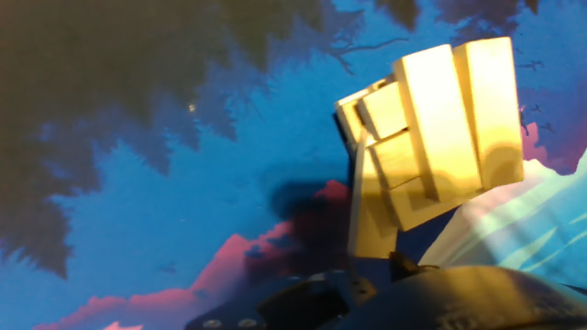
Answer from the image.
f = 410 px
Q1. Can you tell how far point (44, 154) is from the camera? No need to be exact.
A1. Maybe 10 inches.

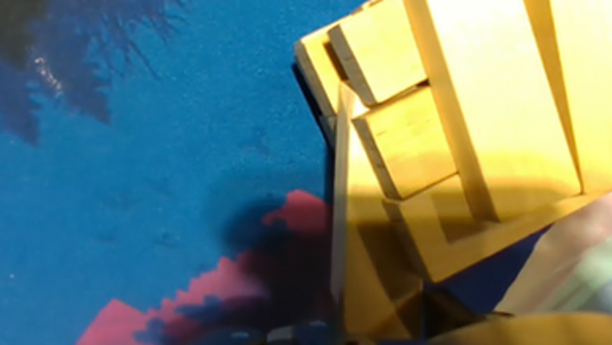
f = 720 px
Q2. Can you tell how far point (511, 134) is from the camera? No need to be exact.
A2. Maybe 7 inches.

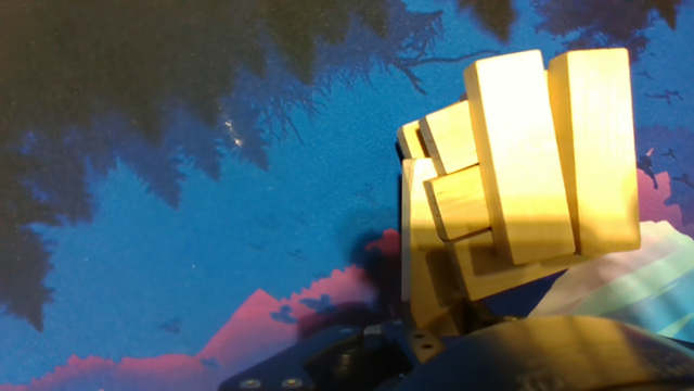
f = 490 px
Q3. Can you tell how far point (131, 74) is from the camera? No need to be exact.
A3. Maybe 10 inches.

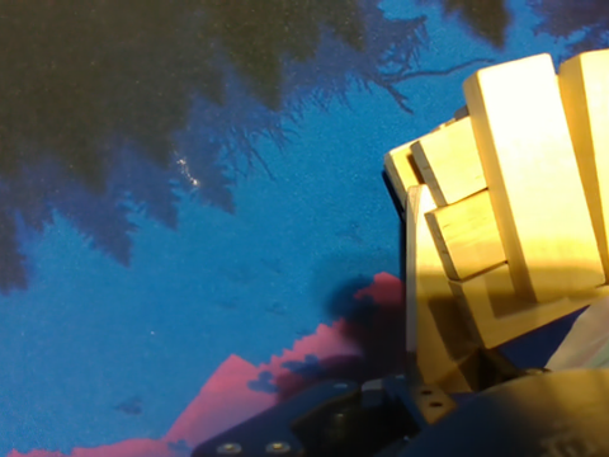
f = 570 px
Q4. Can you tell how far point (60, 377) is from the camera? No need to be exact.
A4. Maybe 10 inches.

